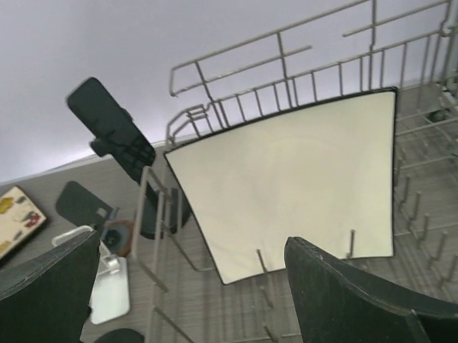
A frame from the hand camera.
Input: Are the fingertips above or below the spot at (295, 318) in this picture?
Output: above
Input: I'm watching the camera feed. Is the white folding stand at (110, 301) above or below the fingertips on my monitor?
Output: below
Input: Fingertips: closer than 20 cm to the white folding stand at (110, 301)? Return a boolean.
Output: false
